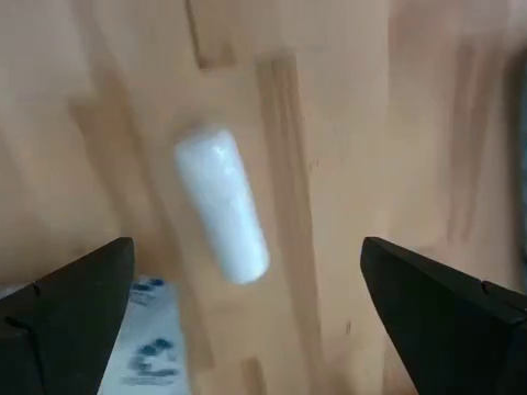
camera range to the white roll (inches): 6.5
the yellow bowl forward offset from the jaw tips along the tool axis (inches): Yellow bowl not found.
